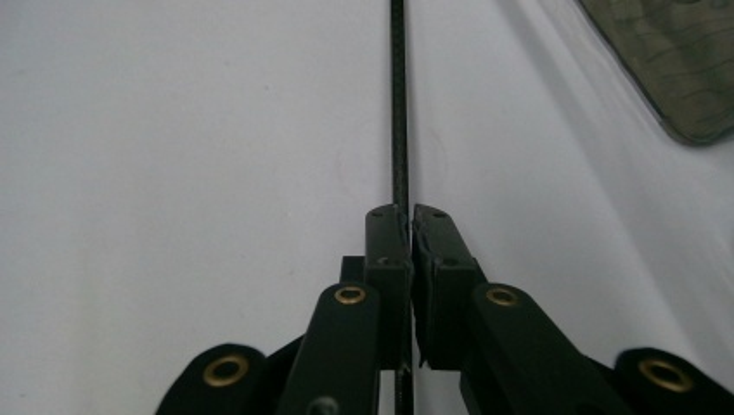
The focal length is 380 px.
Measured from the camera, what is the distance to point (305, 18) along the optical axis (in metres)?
0.162

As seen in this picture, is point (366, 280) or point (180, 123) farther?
point (180, 123)

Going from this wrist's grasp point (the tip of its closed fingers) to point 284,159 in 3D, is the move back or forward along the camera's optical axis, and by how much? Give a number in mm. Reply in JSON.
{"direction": "forward", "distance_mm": 24}

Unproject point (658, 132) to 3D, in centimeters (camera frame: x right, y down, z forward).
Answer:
(10.4, -2.7, 13.3)

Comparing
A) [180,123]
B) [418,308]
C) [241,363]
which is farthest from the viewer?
[180,123]

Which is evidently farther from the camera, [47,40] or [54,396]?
[47,40]

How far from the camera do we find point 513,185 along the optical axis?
0.128 metres

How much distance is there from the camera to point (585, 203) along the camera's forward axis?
0.409ft

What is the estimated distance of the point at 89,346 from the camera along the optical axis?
11.4cm

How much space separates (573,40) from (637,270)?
0.094m

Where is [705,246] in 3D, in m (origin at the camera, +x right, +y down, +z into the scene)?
(0.107, 0.012, 0.118)

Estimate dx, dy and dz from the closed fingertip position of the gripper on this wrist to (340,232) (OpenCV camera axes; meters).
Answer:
(-0.018, 0.002, 0.012)

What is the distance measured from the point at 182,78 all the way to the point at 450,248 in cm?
13.3

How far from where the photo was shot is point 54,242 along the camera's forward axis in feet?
0.419

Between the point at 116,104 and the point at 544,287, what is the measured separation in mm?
171

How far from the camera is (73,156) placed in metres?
0.141

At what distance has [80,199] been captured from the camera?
13.4 centimetres

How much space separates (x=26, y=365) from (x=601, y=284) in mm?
176

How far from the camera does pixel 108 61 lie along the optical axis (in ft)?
0.519

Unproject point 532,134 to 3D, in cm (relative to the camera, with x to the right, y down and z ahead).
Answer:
(6.0, -2.7, 13.5)

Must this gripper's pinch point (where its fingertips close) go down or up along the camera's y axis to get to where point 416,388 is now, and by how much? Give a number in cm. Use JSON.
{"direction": "down", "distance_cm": 3.6}

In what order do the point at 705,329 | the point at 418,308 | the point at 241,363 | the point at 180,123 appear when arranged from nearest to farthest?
1. the point at 241,363
2. the point at 418,308
3. the point at 705,329
4. the point at 180,123

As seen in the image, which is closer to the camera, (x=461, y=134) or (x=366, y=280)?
(x=366, y=280)

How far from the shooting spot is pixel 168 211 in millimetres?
130

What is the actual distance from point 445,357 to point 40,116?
17.6 cm

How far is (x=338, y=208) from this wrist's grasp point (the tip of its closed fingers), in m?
0.025

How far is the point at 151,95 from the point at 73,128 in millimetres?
32
